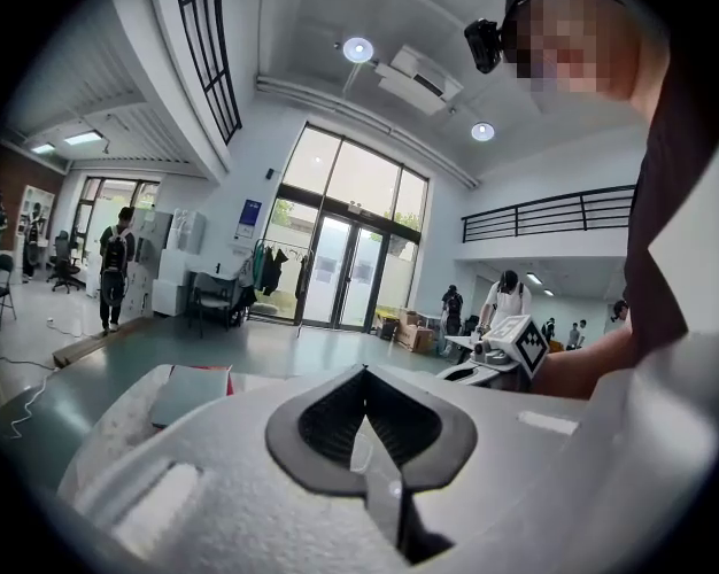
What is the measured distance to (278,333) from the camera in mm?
2746

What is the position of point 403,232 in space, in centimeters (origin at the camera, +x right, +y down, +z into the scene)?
(108.3, -133.7, 405.3)

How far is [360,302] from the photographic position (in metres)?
3.827

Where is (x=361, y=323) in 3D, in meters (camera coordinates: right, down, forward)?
(0.039, 0.824, 3.890)

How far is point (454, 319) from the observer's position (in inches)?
124.03

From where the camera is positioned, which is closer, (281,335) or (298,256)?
(281,335)

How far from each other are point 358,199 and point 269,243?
6.992 feet

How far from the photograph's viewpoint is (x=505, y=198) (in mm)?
3281

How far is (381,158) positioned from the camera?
3740 mm

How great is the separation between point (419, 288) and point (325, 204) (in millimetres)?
2858

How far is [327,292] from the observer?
3.556 metres

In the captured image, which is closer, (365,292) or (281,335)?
(281,335)

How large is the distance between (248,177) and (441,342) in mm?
4920

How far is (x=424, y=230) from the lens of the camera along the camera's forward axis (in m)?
4.122

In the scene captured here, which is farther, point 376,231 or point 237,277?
point 376,231

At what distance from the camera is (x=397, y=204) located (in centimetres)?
398.3

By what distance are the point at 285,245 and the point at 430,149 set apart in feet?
13.332

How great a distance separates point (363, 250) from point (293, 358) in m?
2.577

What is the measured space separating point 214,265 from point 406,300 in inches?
163.16

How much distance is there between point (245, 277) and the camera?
2.535 metres

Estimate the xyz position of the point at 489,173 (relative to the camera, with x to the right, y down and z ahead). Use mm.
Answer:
(3733, -3216, 3686)
